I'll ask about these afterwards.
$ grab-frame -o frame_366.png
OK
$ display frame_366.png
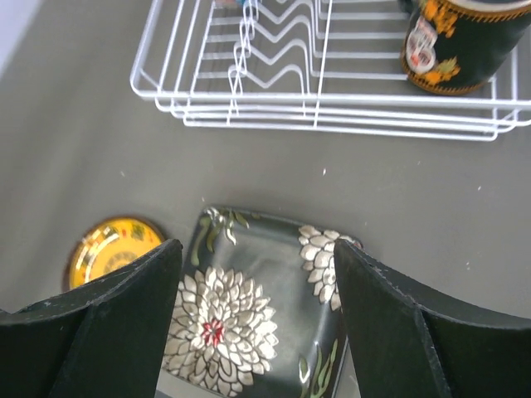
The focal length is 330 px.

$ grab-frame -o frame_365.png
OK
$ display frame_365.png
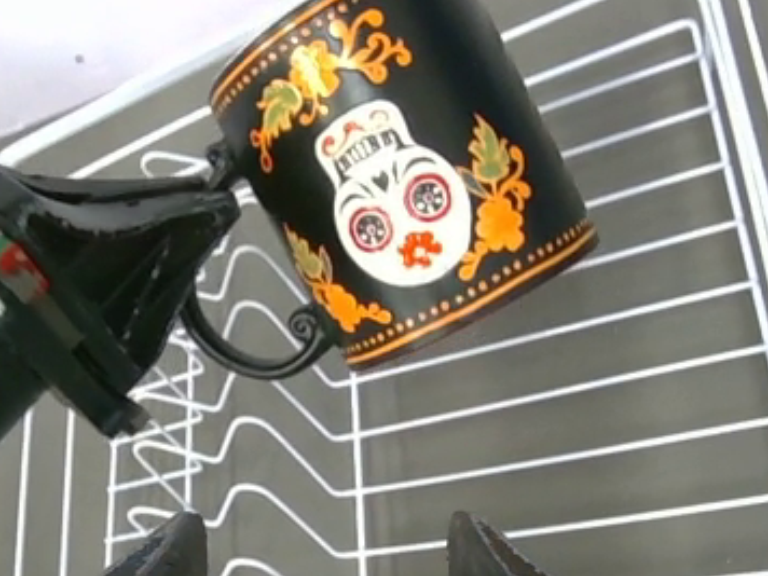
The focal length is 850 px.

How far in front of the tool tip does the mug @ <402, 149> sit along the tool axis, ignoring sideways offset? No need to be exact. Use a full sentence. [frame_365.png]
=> The gripper's remaining advance to be level with the mug @ <402, 149> is 15 centimeters.
